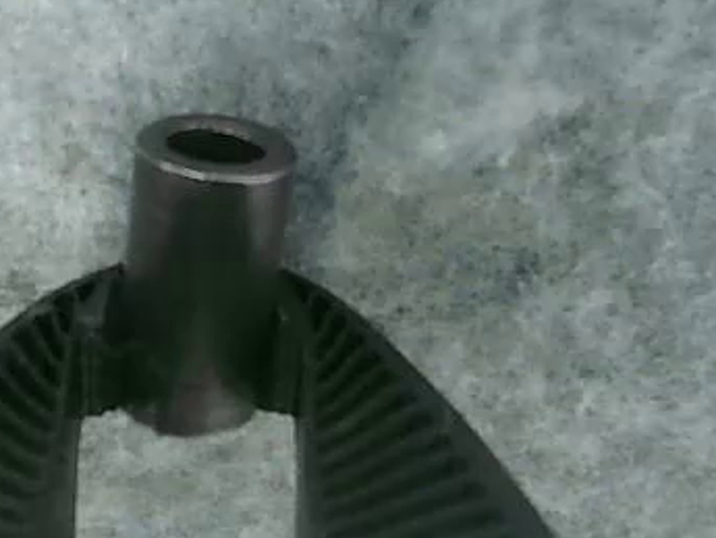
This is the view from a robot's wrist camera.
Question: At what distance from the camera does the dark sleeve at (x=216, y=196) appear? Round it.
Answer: 4 inches

